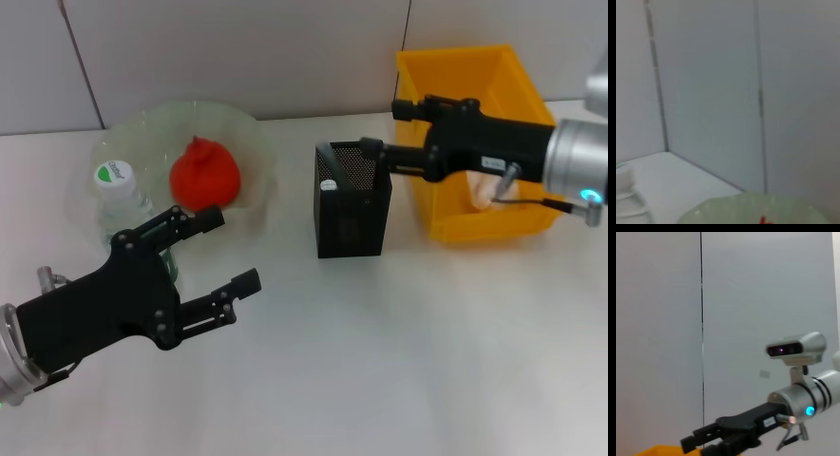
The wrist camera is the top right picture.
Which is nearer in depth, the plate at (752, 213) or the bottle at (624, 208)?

bottle

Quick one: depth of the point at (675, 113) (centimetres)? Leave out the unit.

84.6

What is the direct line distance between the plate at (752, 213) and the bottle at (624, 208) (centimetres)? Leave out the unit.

22.8

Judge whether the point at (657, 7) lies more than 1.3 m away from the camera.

no

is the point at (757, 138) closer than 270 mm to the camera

no

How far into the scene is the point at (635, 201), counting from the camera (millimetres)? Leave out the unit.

349

